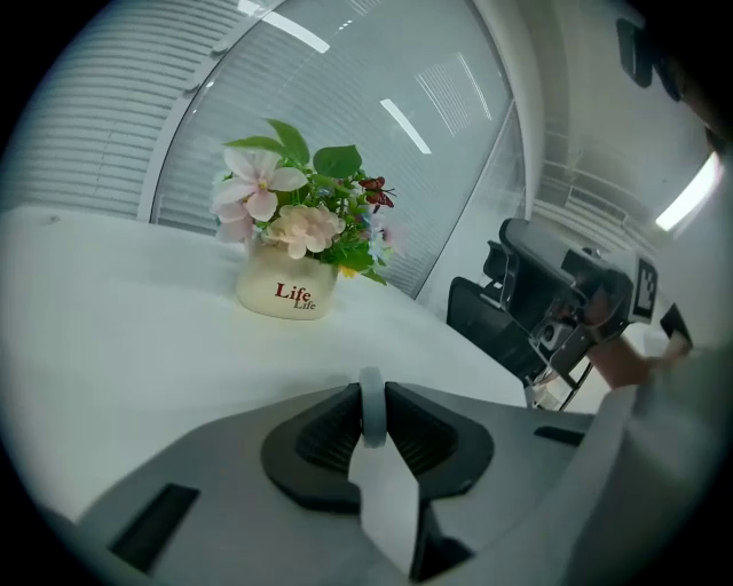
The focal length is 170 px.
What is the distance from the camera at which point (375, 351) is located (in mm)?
222

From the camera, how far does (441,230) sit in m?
0.81

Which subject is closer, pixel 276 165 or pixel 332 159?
pixel 276 165

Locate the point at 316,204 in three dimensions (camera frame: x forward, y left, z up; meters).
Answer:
(0.150, 0.048, 0.088)

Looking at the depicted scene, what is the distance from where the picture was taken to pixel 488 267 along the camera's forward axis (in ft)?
2.17

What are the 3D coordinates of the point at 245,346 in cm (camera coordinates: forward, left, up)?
(13.0, 10.6, -4.3)

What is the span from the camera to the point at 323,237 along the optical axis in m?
0.16

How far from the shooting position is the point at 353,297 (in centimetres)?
36.7

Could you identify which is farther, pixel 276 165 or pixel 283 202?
pixel 283 202

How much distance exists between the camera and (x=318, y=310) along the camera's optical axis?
216 mm

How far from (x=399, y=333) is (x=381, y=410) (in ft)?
0.72

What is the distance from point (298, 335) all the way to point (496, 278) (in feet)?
2.45

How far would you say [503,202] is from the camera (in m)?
1.10

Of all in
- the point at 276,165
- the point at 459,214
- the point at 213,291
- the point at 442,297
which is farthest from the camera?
the point at 442,297

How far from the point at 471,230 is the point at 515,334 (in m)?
0.78

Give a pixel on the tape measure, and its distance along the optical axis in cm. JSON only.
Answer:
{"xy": [372, 404], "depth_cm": 9.6}

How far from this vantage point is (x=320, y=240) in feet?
0.50

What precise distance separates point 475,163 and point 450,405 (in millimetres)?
1125
